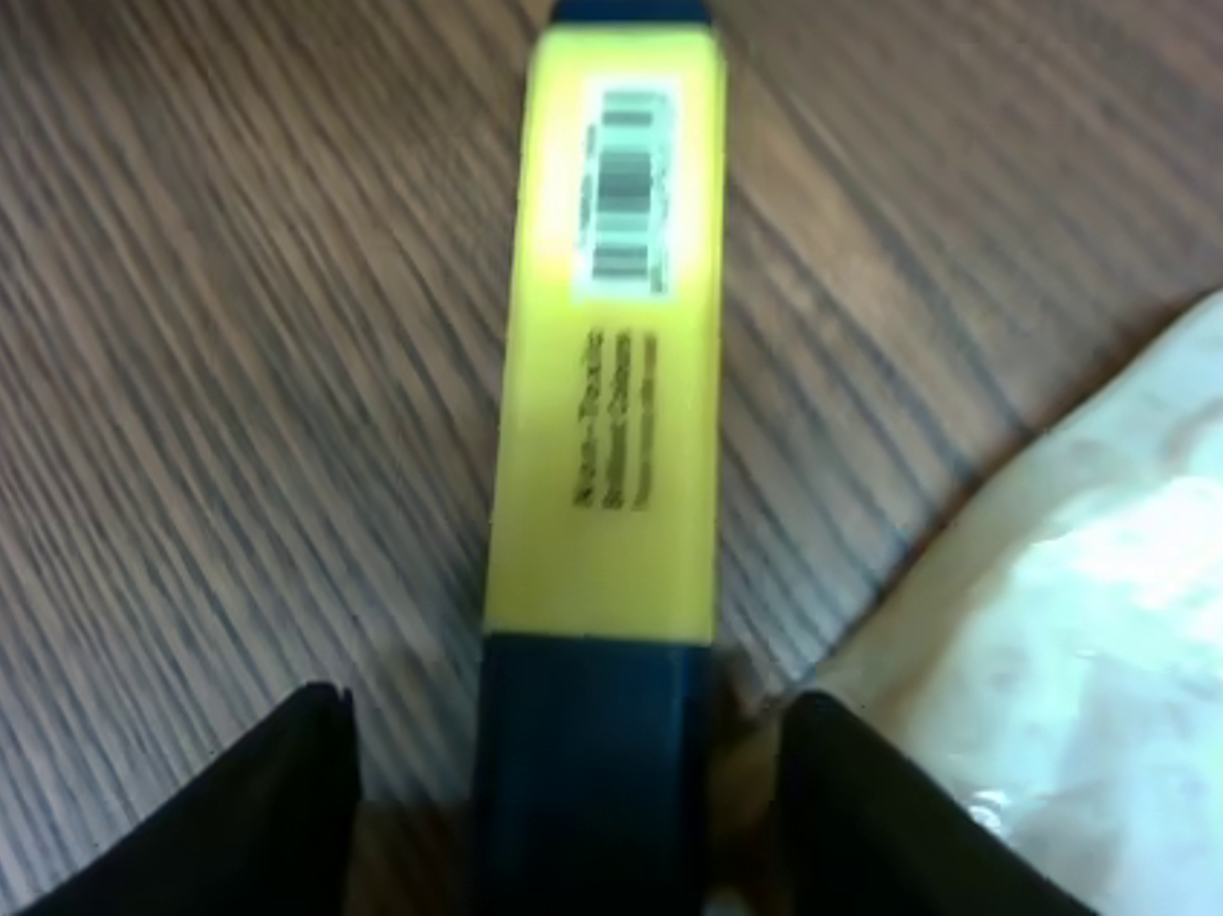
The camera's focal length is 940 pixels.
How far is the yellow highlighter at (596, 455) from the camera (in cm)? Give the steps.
True size: about 2.3 cm
Edge pixels: (500, 451), (714, 460)
Apparent size = sqrt((714 - 500)^2 + (460 - 451)^2) = 214 px
Distance = focal length * true size / apparent size = 940 * 2.3 / 214 = 10.1 cm
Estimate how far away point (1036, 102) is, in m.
0.129
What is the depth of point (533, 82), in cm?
11.9
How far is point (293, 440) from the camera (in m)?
0.125
